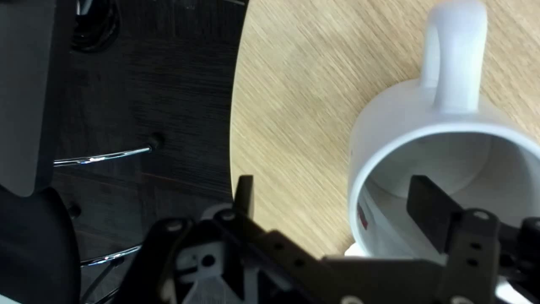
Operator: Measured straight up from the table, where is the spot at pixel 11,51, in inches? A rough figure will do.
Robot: 3
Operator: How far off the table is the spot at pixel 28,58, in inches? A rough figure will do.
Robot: 3
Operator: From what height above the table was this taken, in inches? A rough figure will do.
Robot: 9
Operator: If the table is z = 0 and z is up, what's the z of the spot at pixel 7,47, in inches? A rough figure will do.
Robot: 3
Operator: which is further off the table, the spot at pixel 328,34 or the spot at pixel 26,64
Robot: spot at pixel 26,64
